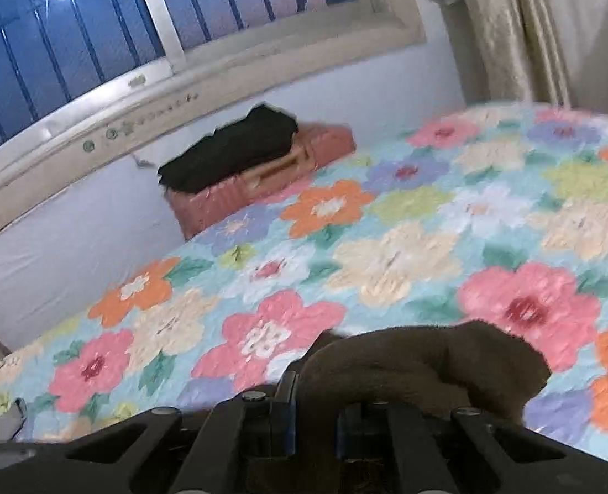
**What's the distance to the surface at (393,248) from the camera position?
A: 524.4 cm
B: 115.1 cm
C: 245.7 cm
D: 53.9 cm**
D

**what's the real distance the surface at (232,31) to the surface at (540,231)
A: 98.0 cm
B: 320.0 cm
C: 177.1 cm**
A

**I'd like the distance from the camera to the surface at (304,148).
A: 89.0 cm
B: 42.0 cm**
A

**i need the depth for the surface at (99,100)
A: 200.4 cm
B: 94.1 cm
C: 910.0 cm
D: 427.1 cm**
B

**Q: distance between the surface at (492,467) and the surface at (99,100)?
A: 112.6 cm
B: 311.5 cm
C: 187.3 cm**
A

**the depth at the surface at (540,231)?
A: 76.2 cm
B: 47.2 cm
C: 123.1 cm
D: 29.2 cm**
B

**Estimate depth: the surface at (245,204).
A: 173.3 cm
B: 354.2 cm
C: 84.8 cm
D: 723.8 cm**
C

